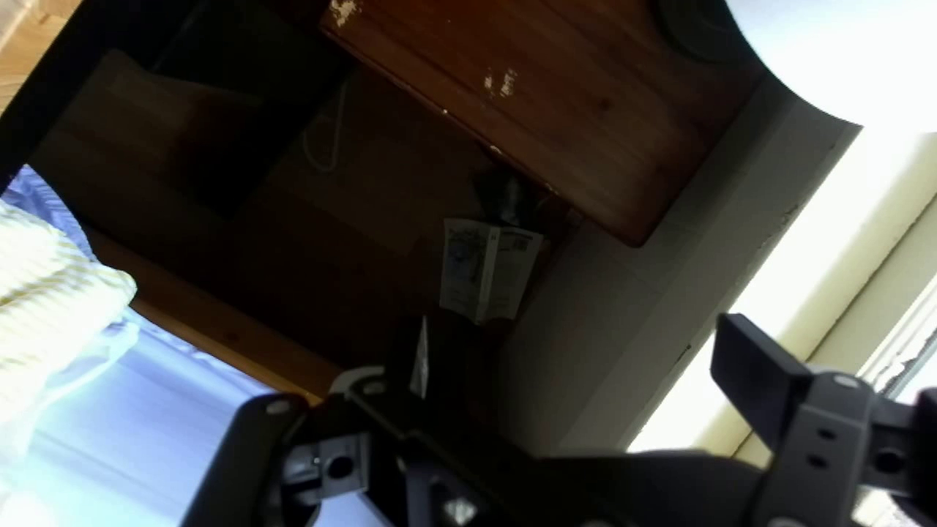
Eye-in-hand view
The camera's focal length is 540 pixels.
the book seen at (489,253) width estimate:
180 millimeters
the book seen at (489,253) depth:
1094 millimeters
